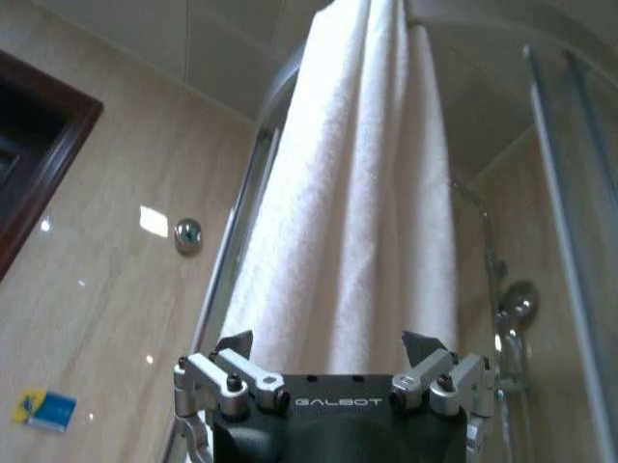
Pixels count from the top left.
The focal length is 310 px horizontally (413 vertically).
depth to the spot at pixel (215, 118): 126 centimeters
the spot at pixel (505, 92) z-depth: 108 centimeters
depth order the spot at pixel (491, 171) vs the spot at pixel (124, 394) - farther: The spot at pixel (491, 171)
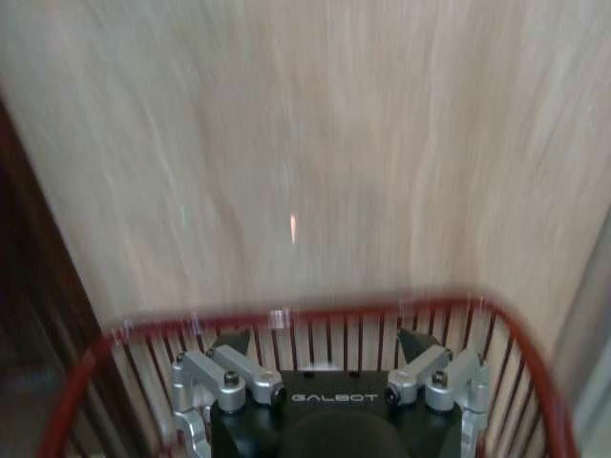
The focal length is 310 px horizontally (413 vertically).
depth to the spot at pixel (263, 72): 21 centimeters
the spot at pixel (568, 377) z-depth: 30 centimeters
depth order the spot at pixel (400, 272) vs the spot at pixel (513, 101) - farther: The spot at pixel (400, 272)
